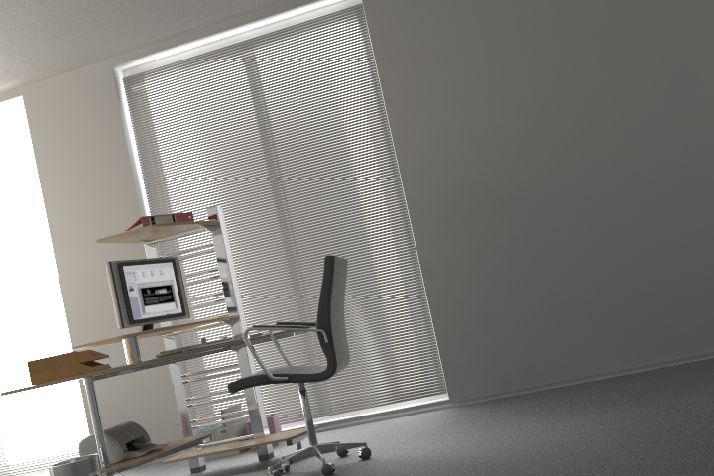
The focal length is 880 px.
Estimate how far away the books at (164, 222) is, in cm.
522.6
